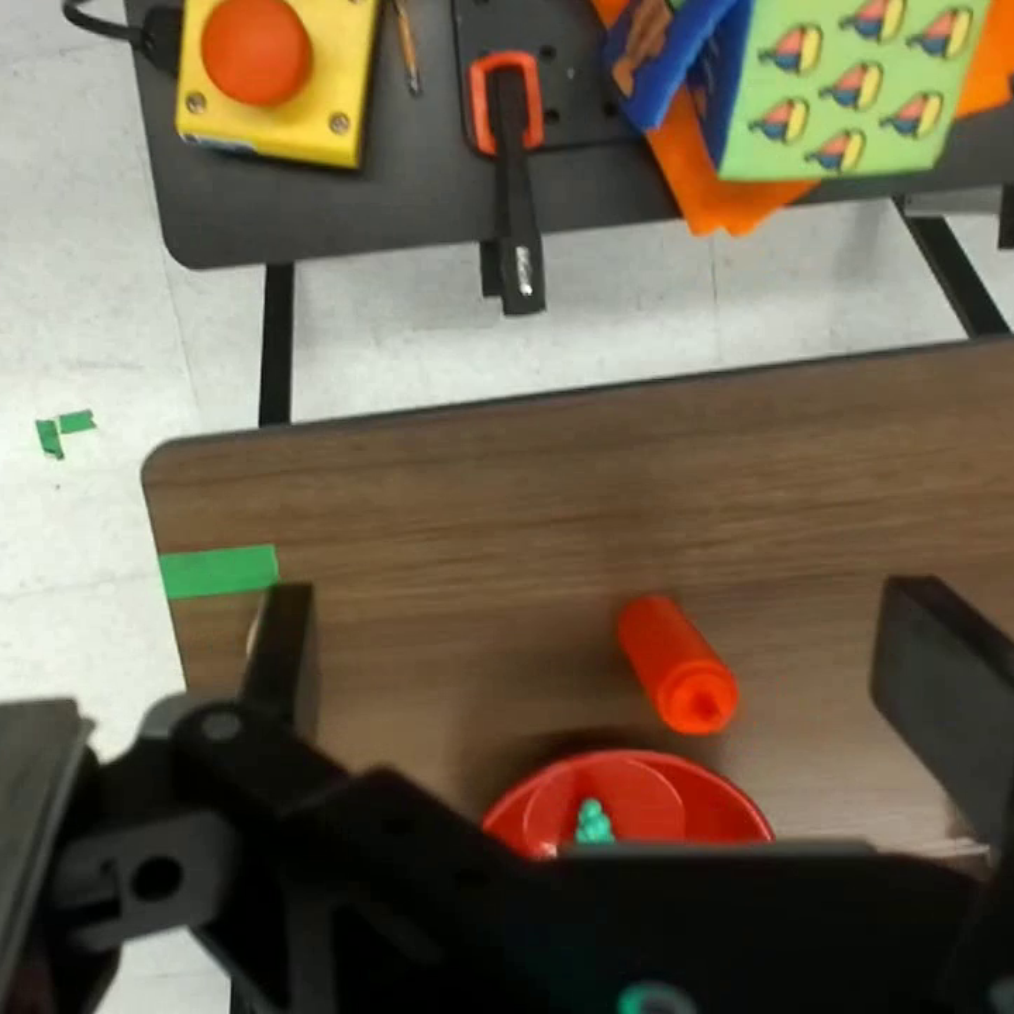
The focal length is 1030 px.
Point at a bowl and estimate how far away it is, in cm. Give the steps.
Pixel: (707, 810)
Edges: (491, 808), (741, 792)
Apparent span = √((741 − 491)² + (808 − 792)²) = 251 px
Real span ≈ 12.4 cm
Distance from the camera = focal length × real span ÷ apparent span = 1030 × 12.4 ÷ 251 = 50.9 cm
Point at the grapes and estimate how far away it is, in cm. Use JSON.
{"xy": [595, 821], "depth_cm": 56.3}
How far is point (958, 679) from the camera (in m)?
0.139
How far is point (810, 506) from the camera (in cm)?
51.1
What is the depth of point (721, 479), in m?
0.510
